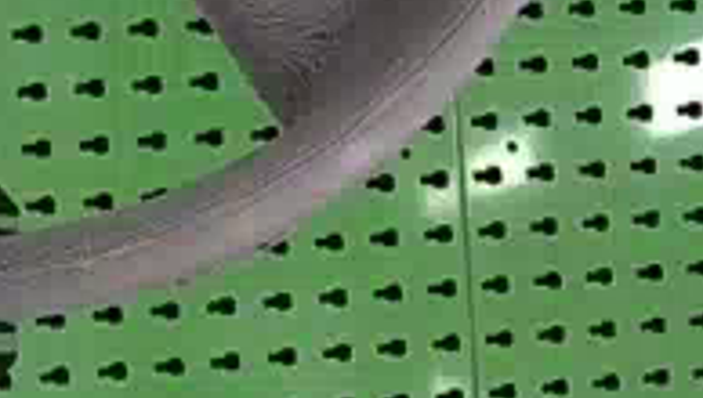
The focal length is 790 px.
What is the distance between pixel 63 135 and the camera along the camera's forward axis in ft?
2.230

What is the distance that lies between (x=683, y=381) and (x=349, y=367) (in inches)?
12.40

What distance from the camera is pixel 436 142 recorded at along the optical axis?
71.9 cm

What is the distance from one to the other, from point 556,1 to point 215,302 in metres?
0.413

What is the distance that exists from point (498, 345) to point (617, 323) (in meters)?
0.115

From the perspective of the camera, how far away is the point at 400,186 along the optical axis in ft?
2.335

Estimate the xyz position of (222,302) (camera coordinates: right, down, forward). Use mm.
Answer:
(-115, 93, 689)

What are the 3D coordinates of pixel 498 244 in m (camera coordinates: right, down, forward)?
(0.133, 0.043, 0.718)

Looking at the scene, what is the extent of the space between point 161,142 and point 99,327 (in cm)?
17.2

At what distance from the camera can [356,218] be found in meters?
0.704

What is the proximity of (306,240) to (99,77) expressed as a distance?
0.229m

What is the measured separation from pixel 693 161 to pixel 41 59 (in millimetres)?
601

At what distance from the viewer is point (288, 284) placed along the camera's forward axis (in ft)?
2.268

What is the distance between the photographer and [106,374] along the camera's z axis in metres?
0.671

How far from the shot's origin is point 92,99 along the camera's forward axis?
685 mm

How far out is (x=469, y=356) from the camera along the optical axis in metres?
0.705

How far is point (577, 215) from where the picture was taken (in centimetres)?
72.9

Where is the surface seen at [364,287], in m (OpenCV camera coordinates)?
(0.011, 0.081, 0.699)
